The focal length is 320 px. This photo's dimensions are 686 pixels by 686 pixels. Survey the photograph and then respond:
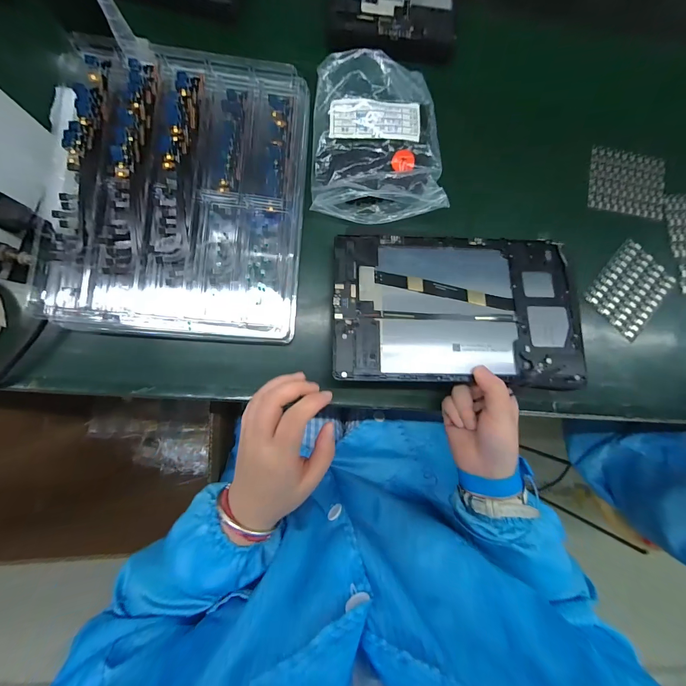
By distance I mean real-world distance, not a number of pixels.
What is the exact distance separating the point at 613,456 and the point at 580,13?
114.9cm

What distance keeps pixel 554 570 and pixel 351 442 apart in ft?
0.87

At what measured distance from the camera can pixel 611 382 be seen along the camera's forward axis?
361mm

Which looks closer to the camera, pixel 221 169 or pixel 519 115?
pixel 221 169

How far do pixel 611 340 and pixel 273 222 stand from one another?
0.41 metres

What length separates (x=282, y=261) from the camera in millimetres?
316

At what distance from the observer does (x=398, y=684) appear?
0.18 m

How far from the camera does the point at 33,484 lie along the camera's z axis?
65.9 centimetres

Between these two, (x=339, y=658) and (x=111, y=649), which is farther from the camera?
(x=111, y=649)

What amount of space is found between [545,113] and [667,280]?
11.78 inches

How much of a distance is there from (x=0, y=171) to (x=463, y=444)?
1.619ft

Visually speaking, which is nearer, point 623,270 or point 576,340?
point 576,340

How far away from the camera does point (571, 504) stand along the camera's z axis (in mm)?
1048

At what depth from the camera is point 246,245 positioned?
31.1cm

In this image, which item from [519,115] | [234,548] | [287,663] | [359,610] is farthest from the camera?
[519,115]

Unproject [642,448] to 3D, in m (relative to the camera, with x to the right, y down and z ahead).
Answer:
(0.500, 0.176, 0.525)

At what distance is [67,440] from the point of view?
720mm

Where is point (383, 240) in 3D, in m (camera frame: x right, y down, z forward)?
(0.042, -0.106, 0.325)

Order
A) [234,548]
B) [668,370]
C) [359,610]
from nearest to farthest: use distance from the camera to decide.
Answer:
[359,610], [234,548], [668,370]

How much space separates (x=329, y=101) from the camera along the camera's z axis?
1.117 feet

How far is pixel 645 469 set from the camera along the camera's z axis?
52.8 cm

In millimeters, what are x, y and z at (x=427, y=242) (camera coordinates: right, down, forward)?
(89, -104, 328)

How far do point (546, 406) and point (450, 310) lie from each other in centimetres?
17.5
